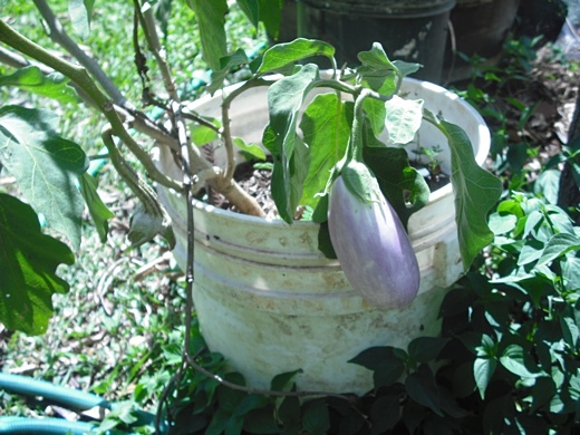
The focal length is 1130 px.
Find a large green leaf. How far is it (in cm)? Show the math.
Pixel: (288, 138)
Edges: (283, 219), (301, 67)
Size in pixels = sqrt((301 - 283)^2 + (219 - 67)^2) = 153 px
True size ≈ 12.0 cm
Distance from the camera = focal length * true size / size in pixels = 1130 * 12.0 / 153 = 88.6 cm
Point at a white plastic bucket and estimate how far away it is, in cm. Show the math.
Pixel: (302, 284)
Edges: (202, 329), (487, 151)
Size in pixels = sqrt((487 - 202)^2 + (329 - 151)^2) = 336 px
True size ≈ 32.5 cm
Distance from the camera = focal length * true size / size in pixels = 1130 * 32.5 / 336 = 109.3 cm
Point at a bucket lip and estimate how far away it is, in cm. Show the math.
Pixel: (433, 194)
Edges: (194, 208), (484, 123)
Size in pixels = sqrt((484 - 194)^2 + (208 - 123)^2) = 302 px
True size ≈ 27.9 cm
Distance from the camera = focal length * true size / size in pixels = 1130 * 27.9 / 302 = 104.4 cm
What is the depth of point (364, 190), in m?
0.862
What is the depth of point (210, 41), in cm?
103.0
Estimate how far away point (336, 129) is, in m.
0.987
